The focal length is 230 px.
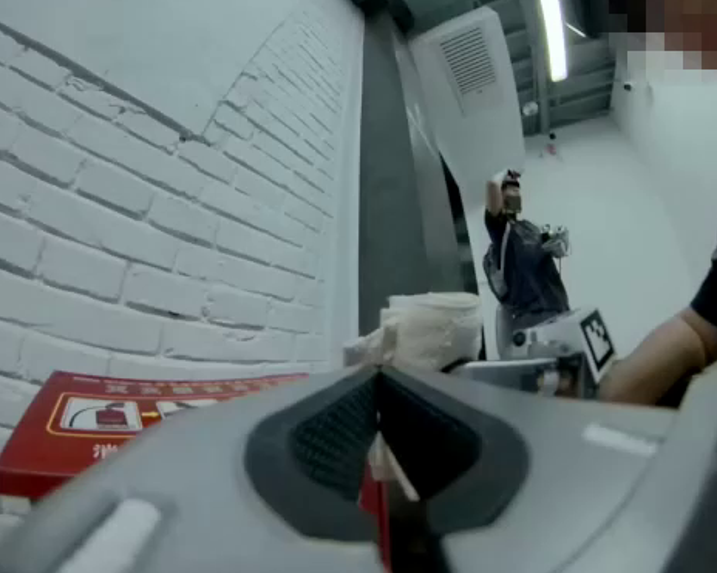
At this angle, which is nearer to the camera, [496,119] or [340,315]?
[340,315]

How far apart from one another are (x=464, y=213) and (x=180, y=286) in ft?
11.102

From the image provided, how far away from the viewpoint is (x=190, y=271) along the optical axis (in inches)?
12.84

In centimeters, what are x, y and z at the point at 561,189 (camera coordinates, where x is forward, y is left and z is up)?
(218.5, -258.6, 115.0)

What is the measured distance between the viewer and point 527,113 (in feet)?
6.298

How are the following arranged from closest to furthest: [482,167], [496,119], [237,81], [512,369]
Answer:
[512,369]
[237,81]
[496,119]
[482,167]

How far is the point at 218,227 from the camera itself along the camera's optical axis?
0.368m

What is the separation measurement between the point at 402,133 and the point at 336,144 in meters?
0.225

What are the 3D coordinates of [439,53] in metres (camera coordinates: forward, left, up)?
(1.229, -0.645, 1.831)

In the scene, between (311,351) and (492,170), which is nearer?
(311,351)

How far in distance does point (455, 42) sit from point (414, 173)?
1727 mm

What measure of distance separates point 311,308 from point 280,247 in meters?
0.153

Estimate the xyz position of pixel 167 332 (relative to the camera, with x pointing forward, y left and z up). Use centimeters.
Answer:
(28.9, 27.7, -7.6)

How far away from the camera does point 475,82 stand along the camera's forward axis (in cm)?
143.4

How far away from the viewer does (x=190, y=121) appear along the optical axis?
0.311 m

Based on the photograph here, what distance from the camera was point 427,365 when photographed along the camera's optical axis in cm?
17.0

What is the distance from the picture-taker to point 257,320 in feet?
1.367

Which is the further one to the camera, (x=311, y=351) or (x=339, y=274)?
(x=339, y=274)

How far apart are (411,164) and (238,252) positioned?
506 mm

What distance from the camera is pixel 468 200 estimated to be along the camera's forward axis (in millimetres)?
2985

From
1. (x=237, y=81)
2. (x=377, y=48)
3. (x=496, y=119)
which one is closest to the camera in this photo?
(x=237, y=81)

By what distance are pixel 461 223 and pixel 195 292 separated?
10.631 ft

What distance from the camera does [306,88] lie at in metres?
0.583
